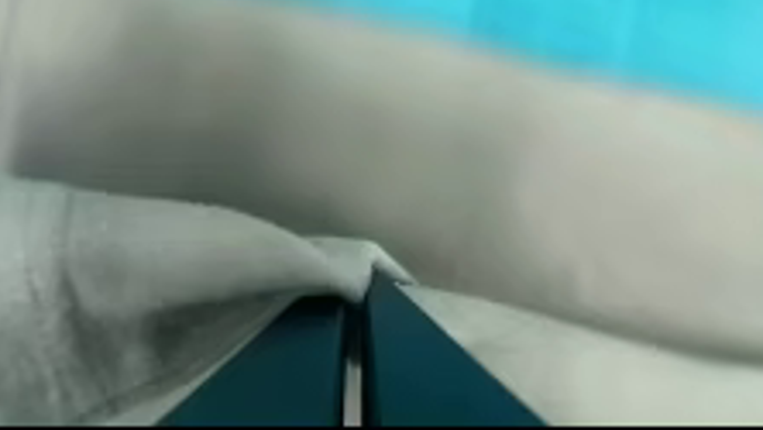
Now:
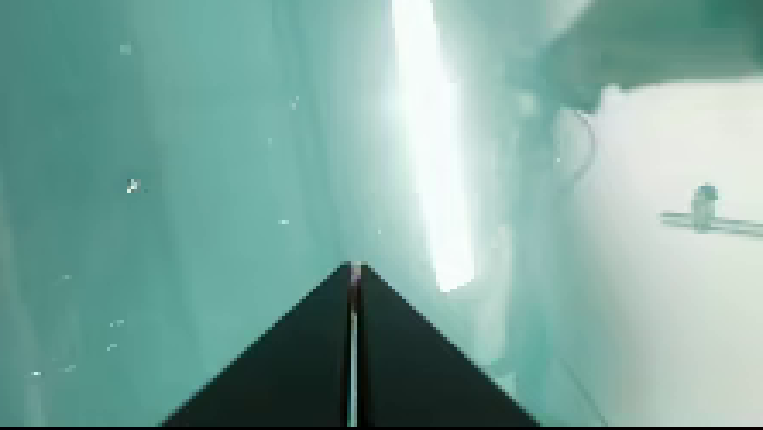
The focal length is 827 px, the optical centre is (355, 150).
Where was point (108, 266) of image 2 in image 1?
out of view
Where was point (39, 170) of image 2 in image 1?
out of view
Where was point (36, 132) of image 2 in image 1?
out of view
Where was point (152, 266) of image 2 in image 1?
out of view
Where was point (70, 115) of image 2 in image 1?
out of view
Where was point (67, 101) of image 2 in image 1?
out of view
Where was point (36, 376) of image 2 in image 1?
out of view
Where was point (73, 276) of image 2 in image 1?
out of view
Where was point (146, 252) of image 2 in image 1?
out of view
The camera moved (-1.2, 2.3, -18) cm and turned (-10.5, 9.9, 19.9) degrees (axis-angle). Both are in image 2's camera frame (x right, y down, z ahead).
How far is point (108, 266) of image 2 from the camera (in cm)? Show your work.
Same point in image 1: out of view, so can't triangulate
Estimated depth ≈ 37.0 cm
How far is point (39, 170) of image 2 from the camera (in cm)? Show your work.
Same point in image 1: out of view, so can't triangulate
Estimated depth ≈ 35.3 cm
